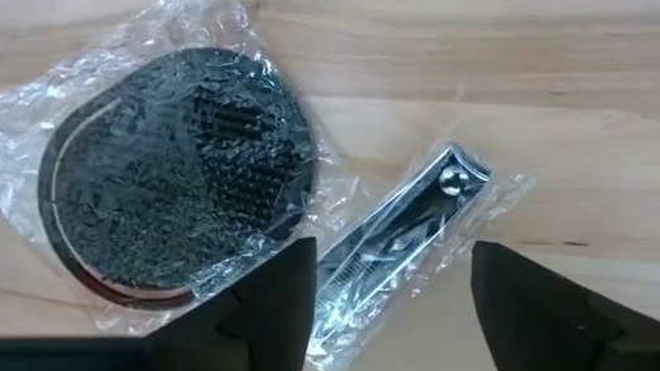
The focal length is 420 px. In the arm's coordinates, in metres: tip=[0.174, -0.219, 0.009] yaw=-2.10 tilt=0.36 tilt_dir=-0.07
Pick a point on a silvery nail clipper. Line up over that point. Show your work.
Silvery nail clipper: at (400, 234)
Where the gripper would land: (399, 237)
Error right in the image ≈ 0.000 m
Error up in the image ≈ 0.001 m
Image right, in the arm's axes = (cos(yaw), sin(yaw)) = (cos(-2.10), sin(-2.10)) = (-0.505, -0.863)
Image up, in the arm's axes = (-sin(yaw), cos(yaw)) = (0.863, -0.505)
Move = error right × image right + error up × image up = 0.000 × (-0.505, -0.863) + 0.001 × (0.863, -0.505) = (0.001, -0.001) m
Target = tip + move = (0.174, -0.219) + (0.001, -0.001) = (0.175, -0.220) m
Length of the move = √(0.001² + (-0.001)²) = 0.001 m
Lined up already (within 0.02 m)? 0.001 < 0.02, so yes
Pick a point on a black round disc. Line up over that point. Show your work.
Black round disc: at (182, 181)
Where the gripper would land: (399, 237)
Error right in the image ≈ -0.070 m
Error up in the image ≈ 0.018 m
Image right, in the arm's axes = (cos(yaw), sin(yaw)) = (cos(-2.10), sin(-2.10)) = (-0.505, -0.863)
Image up, in the arm's axes = (-sin(yaw), cos(yaw)) = (0.863, -0.505)
Move = error right × image right + error up × image up = -0.070 × (-0.505, -0.863) + 0.018 × (0.863, -0.505) = (0.051, 0.051) m
Target = tip + move = (0.174, -0.219) + (0.051, 0.051) = (0.225, -0.168) m
Length of the move = √(0.051² + 0.051²) = 0.072 m
Lined up already (within 0.02 m)? 0.072 ≥ 0.02, so no
